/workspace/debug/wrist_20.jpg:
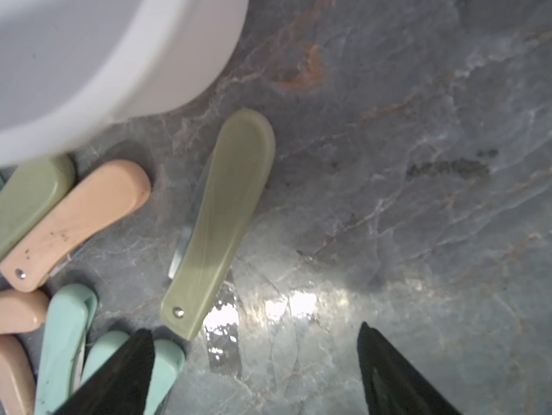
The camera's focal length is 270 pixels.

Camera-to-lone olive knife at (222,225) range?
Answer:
11.3 cm
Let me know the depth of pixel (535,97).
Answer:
9.3 cm
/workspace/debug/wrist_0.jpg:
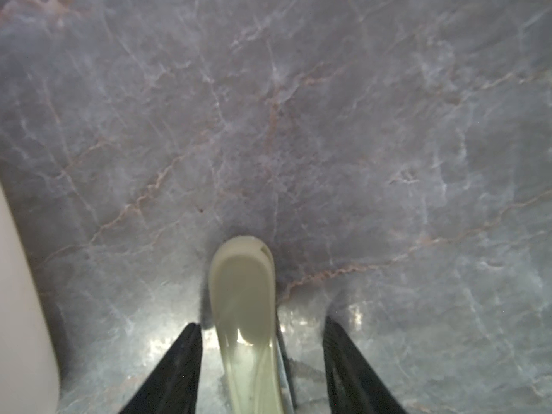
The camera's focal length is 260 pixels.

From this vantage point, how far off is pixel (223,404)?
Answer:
11.1 cm
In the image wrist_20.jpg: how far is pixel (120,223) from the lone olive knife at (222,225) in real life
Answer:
5.1 cm
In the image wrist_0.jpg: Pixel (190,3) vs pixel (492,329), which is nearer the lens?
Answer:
pixel (190,3)
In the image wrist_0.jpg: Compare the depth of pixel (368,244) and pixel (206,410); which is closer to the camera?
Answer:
pixel (368,244)
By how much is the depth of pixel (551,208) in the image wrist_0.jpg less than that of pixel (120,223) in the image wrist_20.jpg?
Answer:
3.3 cm
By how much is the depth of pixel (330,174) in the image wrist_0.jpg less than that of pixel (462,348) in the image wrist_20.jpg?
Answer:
3.4 cm
